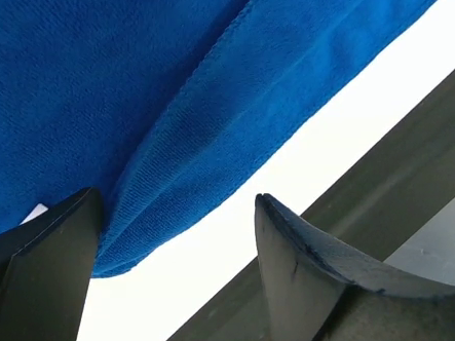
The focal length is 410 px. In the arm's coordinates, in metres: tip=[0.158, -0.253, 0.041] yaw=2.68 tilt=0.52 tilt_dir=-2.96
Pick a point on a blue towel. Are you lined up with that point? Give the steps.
Blue towel: pixel (136, 51)
Where the gripper would land: (162, 178)
Error right in the image ≈ -0.004 m
Error up in the image ≈ 0.049 m
Image right, in the arm's axes = (cos(yaw), sin(yaw)) = (cos(2.68), sin(2.68)) = (-0.895, 0.445)
Image up, in the arm's axes = (-sin(yaw), cos(yaw)) = (-0.445, -0.895)
Move = error right × image right + error up × image up = -0.004 × (-0.895, 0.445) + 0.049 × (-0.445, -0.895) = (-0.018, -0.046) m
Target = tip + move = (0.158, -0.253) + (-0.018, -0.046) = (0.140, -0.299) m
Distance to move = √((-0.018)² + (-0.046)²) = 0.049 m
Lined up (within 0.02 m)? 0.049 ≥ 0.02, so no
